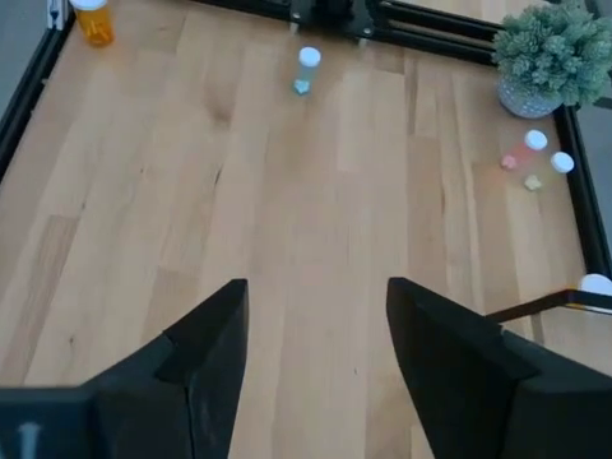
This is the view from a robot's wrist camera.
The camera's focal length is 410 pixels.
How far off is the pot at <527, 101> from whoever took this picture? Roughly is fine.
Around 59 centimetres
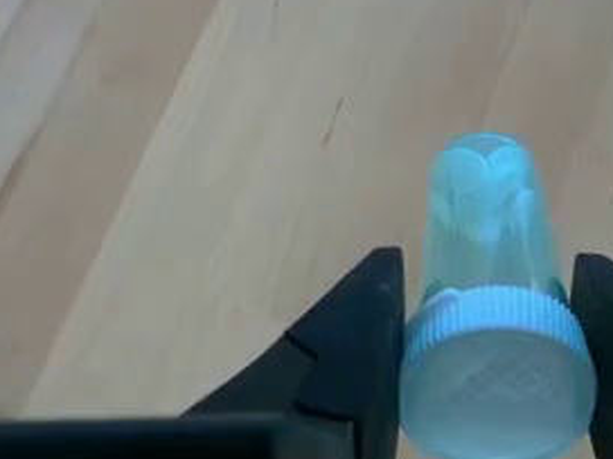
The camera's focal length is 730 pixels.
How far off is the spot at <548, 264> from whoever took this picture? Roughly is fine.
Around 11 centimetres
